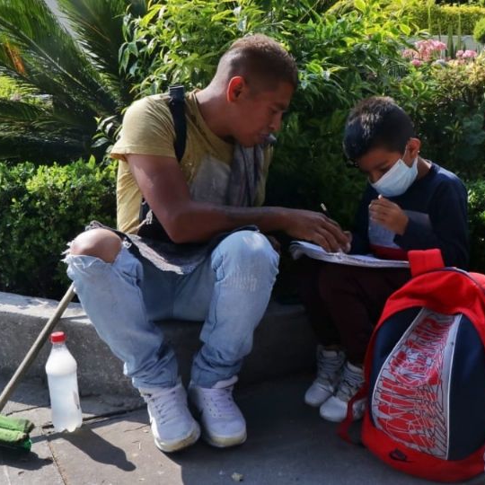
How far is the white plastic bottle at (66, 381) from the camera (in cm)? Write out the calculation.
Edges: (57, 331), (67, 432)
Actual size ≈ 35.7 cm
Size in pixels = √((67 − 57)² + (432 − 331)²) = 101 px
Focal length ≈ 770 px
Depth = focal length × actual size / size in pixels = 770 × 35.7 / 101 = 272.2 cm
